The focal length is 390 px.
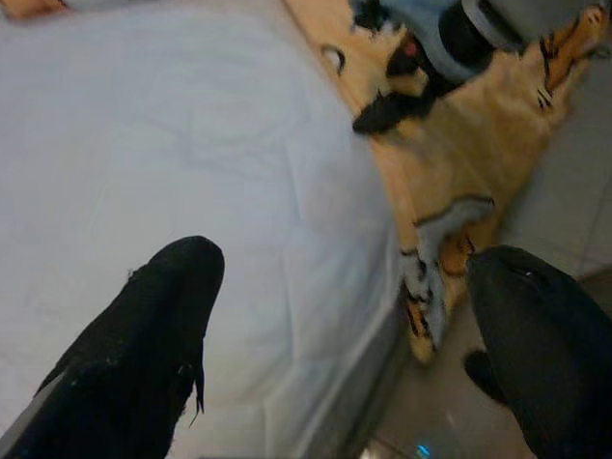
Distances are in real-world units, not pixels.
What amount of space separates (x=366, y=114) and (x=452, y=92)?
86mm

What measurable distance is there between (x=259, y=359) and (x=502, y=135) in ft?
1.23

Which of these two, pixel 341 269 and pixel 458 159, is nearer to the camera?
pixel 341 269

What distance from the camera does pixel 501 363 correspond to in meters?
0.09

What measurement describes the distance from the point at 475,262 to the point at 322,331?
25.3cm

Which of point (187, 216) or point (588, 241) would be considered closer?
point (187, 216)

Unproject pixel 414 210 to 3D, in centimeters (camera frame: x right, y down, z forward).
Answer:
(10.9, -1.9, 39.4)

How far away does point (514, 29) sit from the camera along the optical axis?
0.776 feet

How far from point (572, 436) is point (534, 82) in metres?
0.54

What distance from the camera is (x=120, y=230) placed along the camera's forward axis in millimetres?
365

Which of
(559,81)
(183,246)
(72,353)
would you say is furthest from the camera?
(559,81)

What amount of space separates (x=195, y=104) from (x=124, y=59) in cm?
15.6

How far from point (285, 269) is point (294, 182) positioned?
3.32 inches

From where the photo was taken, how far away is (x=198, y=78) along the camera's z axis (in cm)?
45.8

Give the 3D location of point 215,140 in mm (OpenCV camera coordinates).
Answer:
(-92, -90, 402)

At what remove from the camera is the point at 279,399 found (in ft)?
1.02

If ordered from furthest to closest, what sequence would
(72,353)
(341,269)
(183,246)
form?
(341,269), (183,246), (72,353)

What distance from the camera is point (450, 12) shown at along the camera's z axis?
10.05 inches

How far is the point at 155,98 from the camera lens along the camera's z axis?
454 millimetres

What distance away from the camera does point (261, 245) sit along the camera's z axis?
33.9 centimetres

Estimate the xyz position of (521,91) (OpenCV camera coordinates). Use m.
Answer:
(0.265, -0.169, 0.478)

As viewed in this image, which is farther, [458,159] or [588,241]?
[588,241]

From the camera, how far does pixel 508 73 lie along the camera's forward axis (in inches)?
18.16
